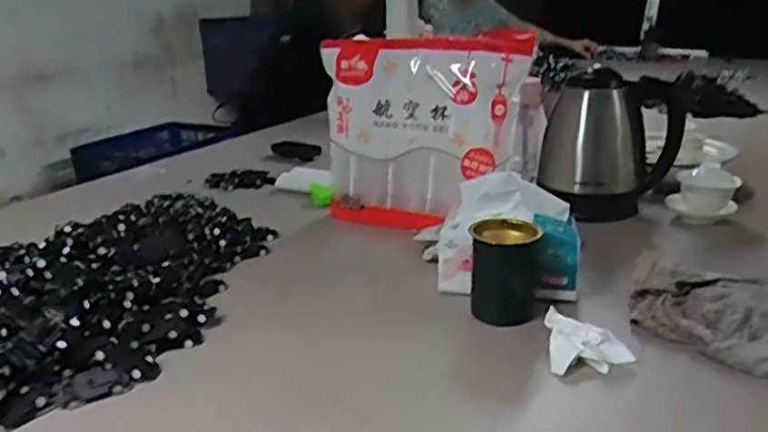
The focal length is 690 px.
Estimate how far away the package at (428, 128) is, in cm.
101.3
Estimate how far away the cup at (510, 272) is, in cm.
77.6
